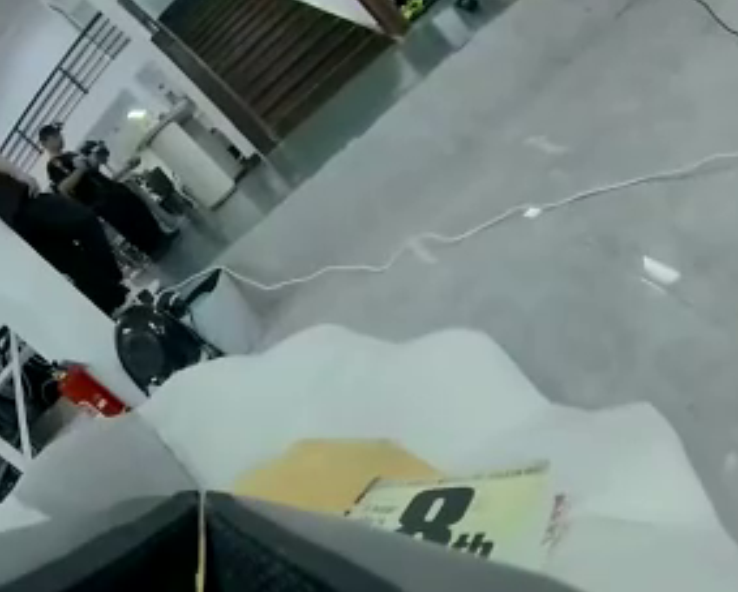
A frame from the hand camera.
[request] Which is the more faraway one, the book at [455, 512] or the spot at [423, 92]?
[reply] The spot at [423, 92] is further.
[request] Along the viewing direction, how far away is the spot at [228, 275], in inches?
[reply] 57.7 inches, roughly.
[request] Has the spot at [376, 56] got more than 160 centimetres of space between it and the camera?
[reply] Yep
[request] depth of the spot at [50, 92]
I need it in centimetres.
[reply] Estimated at 523.8 centimetres.
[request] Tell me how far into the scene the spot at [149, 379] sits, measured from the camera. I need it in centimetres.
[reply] The depth is 132.2 centimetres.
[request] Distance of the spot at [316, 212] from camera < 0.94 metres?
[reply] Nope
